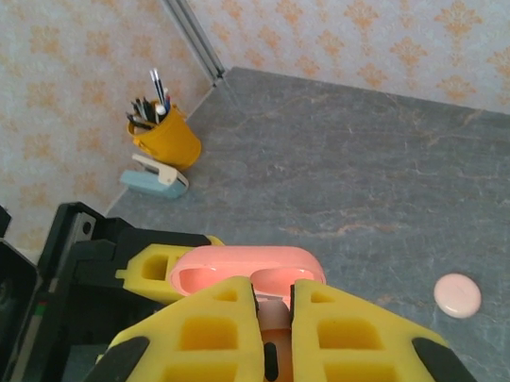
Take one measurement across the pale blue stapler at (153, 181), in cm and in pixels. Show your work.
Physical span: about 5.8 cm
Endpoints: (150, 193), (160, 163)
Span in the image = sqrt((160 - 150)^2 + (193 - 163)^2) = 32 px
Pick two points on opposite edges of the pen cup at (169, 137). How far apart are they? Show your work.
Physical span: about 9.1 cm
Endpoints: (147, 153), (187, 126)
Span in the image = sqrt((187 - 147)^2 + (153 - 126)^2) = 48 px
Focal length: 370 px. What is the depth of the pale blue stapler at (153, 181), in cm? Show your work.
Depth = focal length * physical span / span in the image = 370 * 5.8 / 32 = 67.1 cm
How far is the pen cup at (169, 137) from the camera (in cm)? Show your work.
Depth = focal length * physical span / span in the image = 370 * 9.1 / 48 = 70.1 cm
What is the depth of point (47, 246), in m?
0.164
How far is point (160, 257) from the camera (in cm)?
15.7
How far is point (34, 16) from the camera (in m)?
0.614
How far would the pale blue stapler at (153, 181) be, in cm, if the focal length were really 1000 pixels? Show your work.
Depth = focal length * physical span / span in the image = 1000 * 5.8 / 32 = 181.2 cm
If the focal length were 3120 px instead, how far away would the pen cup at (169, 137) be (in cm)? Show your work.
Depth = focal length * physical span / span in the image = 3120 * 9.1 / 48 = 591.5 cm
